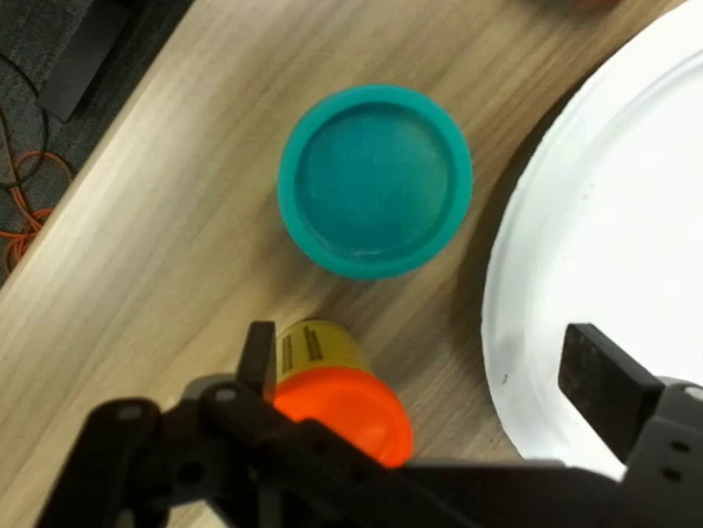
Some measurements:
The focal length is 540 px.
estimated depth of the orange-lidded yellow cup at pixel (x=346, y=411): 16.0 cm
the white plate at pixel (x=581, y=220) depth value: 21.0 cm
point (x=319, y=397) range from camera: 15.8 cm
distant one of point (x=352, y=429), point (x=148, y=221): point (x=148, y=221)
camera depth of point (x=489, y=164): 20.1 cm
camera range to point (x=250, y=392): 11.5 cm
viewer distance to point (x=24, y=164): 119.3 cm
